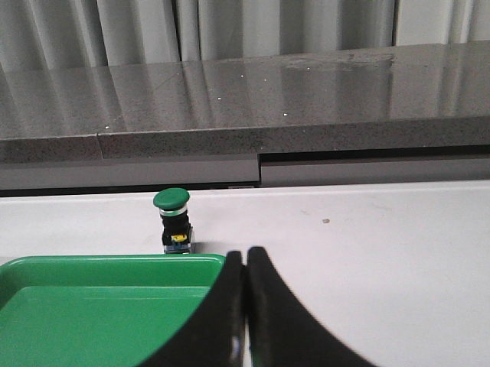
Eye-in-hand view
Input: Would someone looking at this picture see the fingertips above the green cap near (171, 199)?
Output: No.
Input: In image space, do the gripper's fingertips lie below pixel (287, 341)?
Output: No.
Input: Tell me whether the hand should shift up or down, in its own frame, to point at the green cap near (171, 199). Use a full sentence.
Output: In the gripper's own frame, pointing straight at the green cap near (171, 199) requires the gripper to move down.
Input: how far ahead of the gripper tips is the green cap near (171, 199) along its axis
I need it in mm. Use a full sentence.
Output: Along where the gripper points, the separation between its tips and the green cap near (171, 199) is 258 mm.
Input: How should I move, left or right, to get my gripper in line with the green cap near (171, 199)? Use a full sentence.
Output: The side of the gripper that the green cap near (171, 199) is on is the left.
